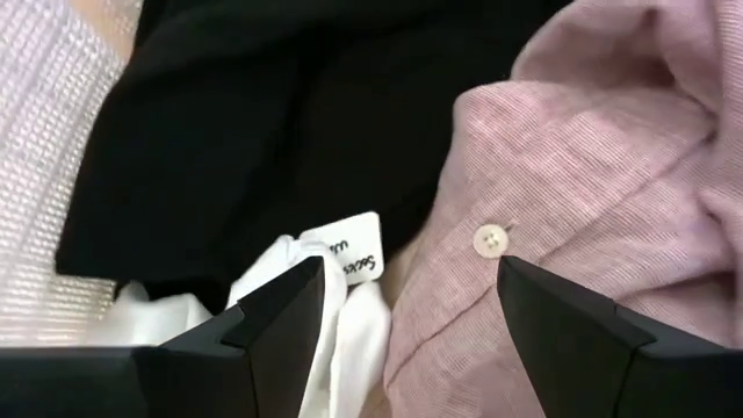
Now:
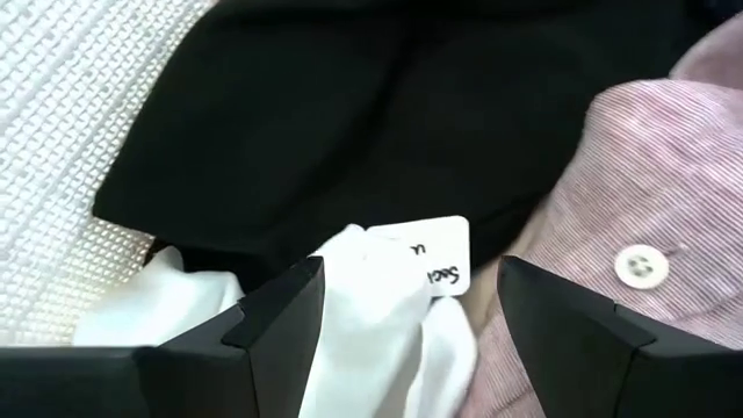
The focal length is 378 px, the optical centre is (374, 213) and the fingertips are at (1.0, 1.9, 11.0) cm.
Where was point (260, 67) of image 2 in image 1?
[176, 118]
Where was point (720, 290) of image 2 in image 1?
[537, 252]
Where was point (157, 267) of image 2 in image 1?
[125, 301]
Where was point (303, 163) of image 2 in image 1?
[231, 191]
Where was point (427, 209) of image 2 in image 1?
[343, 210]
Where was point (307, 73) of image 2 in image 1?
[219, 115]
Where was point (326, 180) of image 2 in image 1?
[254, 201]
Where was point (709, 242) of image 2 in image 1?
[530, 216]
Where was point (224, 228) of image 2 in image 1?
[174, 260]
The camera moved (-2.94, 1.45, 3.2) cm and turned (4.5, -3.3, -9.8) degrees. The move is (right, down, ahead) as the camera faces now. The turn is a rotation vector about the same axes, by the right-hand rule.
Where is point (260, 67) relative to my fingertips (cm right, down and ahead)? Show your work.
In image 1: (176, 118)
Lens distortion: small
With the camera's turn undone = (176, 118) rotated by (-4.5, 3.3, 9.8) degrees = (222, 122)
Shift in y = 122 - 67 = 55 px
Pixels from centre = 122 - 213 = -91 px
Depth = (focal length * move down - pixels from centre * move ahead) / shift = (378 * 1.45 - (-91) * 3.2) / 55 = (548.1 - (-291.2)) / 55 = 839.3 / 55 = 15.3 cm
Right of the camera = (x - centre x) * depth / focal length = (260 - 374) * 15.3 / 378 = -4.6 cm
Down from the camera = (y - centre y) * depth / focal length = (67 - 213) * 15.3 / 378 = -5.9 cm
Offset = (right, down, depth) - fingertips = (-4.6, -5.9, 15.3) - (1.0, 1.9, 11.0) = (-5.6, -7.8, 4.3) cm
Would closing now pinch that exact spot? no
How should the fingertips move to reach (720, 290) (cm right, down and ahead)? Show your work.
In image 1: (537, 252)
Lens distortion: small
With the camera's turn undone = (537, 252) rotated by (-4.5, 3.3, 9.8) degrees = (554, 314)
Shift in x = 554 - 720 = -166 px
Pixels from centre = 554 - 374 = 180 px
Depth = (focal length * move right - pixels from centre * move ahead) / shift = (378 * (-2.94) - 180 * 3.2) / (-166) = (-1111.32 - 576) / (-166) = -1687.32 / (-166) = 10.2 cm
Right of the camera ~ 9.5 cm
Down from the camera ~ 2.1 cm
Offset = (right, down, depth) - fingertips = (9.5, 2.1, 10.2) - (1.0, 1.9, 11.0) = (8.5, 0.2, -0.8) cm
Would closing now pinch that exact spot? no
